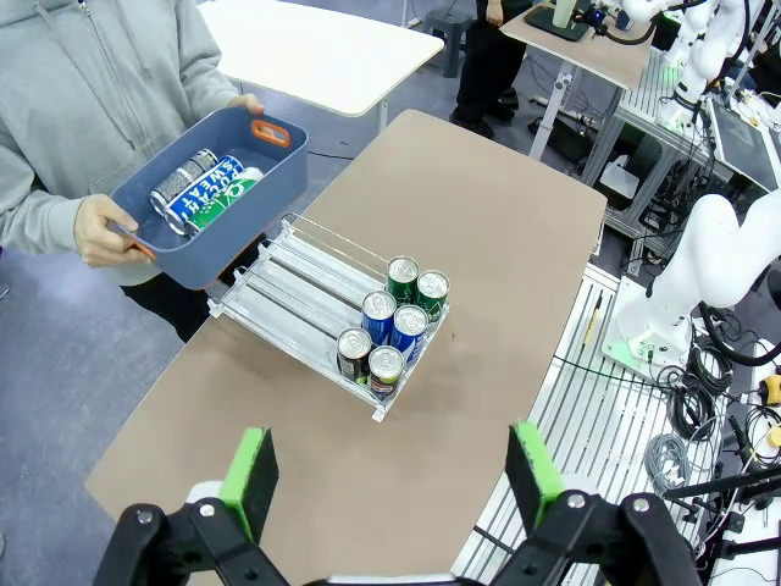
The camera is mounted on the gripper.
[request] Viewed in portrait after an anticlockwise quarter-turn, does the blue-and-white can located at 215,180 lie toward the top or bottom?
[reply] bottom
[request] A robot computes the horizontal offset from the green can located at 432,281 to the blue-and-white can located at 215,180 in image pixels, with x increasing rightward. Is that offset positive or negative?
[reply] negative
[request] If this photo were flipped upside down, would the green can located at 432,281 appear above the blue-and-white can located at 215,180?
[reply] yes
[request] With y measured upward from the image's bottom edge, which of the blue-and-white can located at 215,180 or the green can located at 432,281 comes first when sorting by y descending?
[reply] the blue-and-white can
